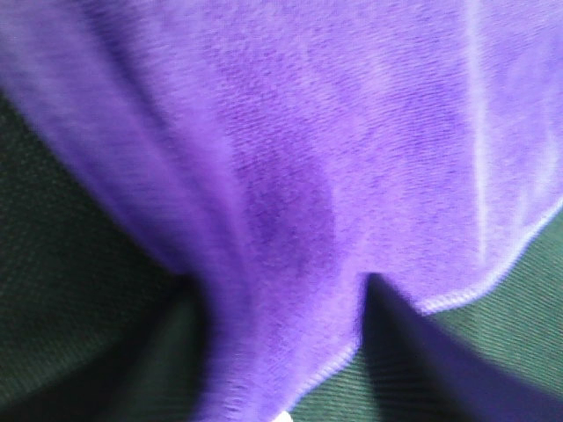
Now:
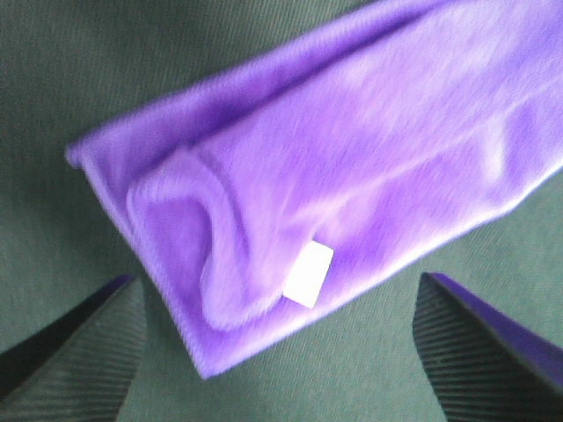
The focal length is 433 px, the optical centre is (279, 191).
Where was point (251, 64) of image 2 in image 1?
out of view
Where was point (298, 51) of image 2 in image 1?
out of view
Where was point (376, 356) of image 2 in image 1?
out of view
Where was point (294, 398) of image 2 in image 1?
out of view
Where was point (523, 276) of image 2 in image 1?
hidden
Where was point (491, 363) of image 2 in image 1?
on the gripper
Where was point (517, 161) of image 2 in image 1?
[502, 219]
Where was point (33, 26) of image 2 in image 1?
out of view
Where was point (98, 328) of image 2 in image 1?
on the gripper
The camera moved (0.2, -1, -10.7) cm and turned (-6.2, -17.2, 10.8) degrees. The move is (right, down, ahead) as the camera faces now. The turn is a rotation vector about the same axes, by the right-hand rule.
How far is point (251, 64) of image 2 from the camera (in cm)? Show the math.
Same point in image 1: out of view, so can't triangulate
Depth ≈ 19.9 cm
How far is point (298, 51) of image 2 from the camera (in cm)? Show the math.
Same point in image 1: out of view, so can't triangulate
Depth ≈ 20.3 cm
